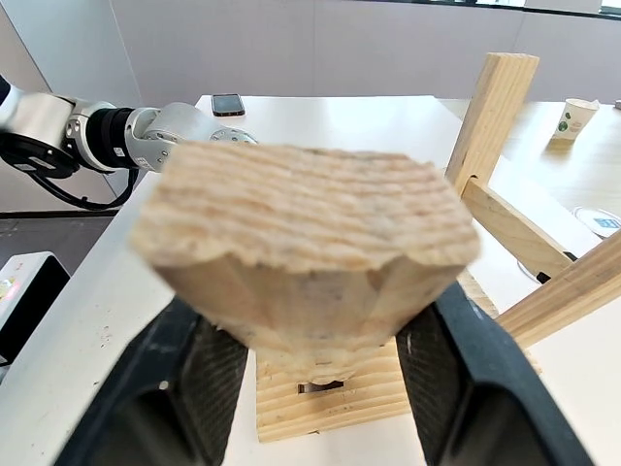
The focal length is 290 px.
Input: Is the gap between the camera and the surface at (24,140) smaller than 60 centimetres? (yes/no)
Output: Yes
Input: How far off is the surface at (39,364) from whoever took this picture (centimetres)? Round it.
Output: 26 centimetres
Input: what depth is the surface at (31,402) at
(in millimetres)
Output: 238 millimetres
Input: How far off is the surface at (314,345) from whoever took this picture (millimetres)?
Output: 73 millimetres
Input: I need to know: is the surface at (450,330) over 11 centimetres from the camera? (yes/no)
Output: No
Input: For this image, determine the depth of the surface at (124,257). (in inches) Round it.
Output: 14 inches
